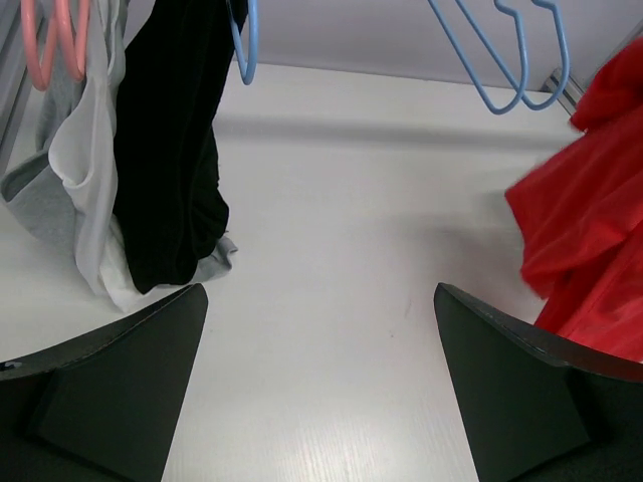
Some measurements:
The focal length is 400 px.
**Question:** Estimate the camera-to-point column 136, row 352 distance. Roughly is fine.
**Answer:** ~96 mm

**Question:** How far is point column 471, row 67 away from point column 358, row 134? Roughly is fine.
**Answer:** ~355 mm

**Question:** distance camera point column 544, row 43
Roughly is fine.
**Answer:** ~803 mm

